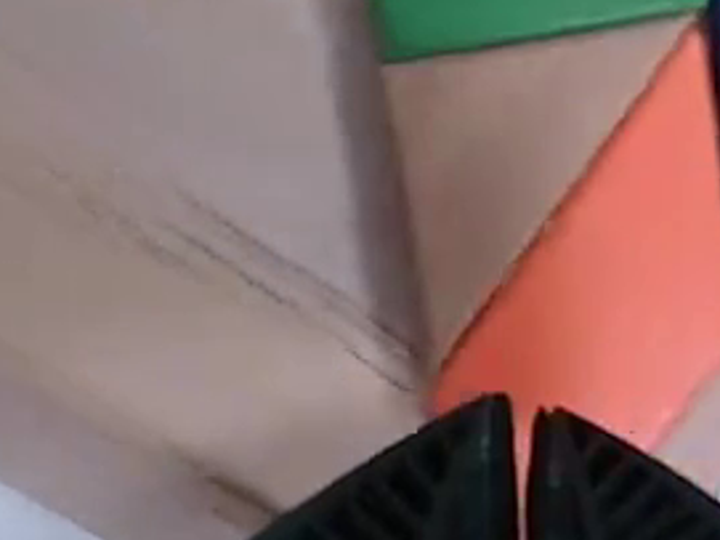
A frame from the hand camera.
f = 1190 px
1. Determine whether the point at column 19, row 3 is positioned at a distance of less than 29 cm from the camera.
yes
2. Work out how far the point at column 413, row 309 is from the camera's viewpoint. Answer in centimeters.
The camera is 13.8 cm from the point at column 413, row 309.
3. Range to the tray seen at column 43, row 78, in centimeters?
The camera is 13.8 cm from the tray seen at column 43, row 78.
4. How far away does the point at column 89, row 99 sit from the point where this was shot, in centimeters?
It's roughly 13.8 cm from the lens.
5. From this vantage point, how far off is the point at column 405, row 179, in centimeters?
Close to 13.0 cm.
